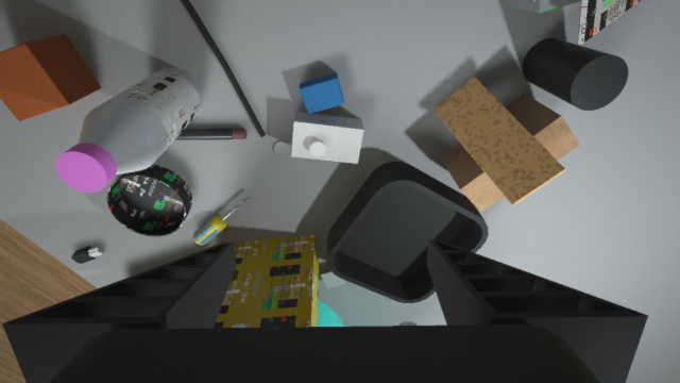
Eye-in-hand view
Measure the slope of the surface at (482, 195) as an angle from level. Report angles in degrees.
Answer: 0 deg
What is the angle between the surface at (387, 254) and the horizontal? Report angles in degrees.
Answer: 0 deg
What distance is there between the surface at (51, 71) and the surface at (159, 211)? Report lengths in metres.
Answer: 0.189m
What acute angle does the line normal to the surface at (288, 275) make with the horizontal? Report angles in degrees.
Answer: 0 deg
